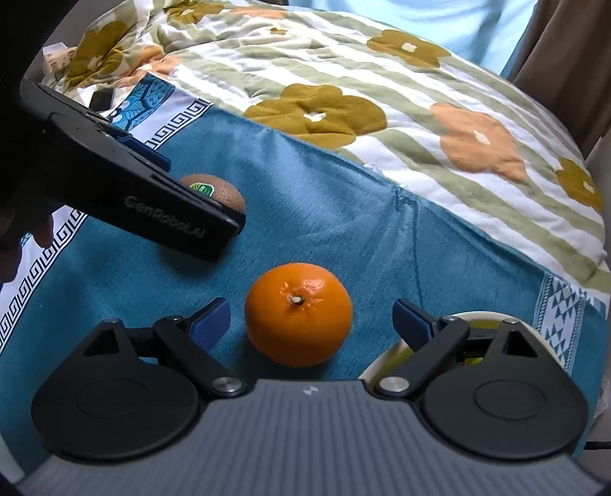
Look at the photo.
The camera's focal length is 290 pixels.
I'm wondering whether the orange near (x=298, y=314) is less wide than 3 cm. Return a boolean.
false

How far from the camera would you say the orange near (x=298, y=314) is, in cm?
~14.2 cm

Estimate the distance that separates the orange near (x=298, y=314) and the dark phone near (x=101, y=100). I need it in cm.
~90.5 cm

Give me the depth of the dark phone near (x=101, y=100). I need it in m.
~0.619 m

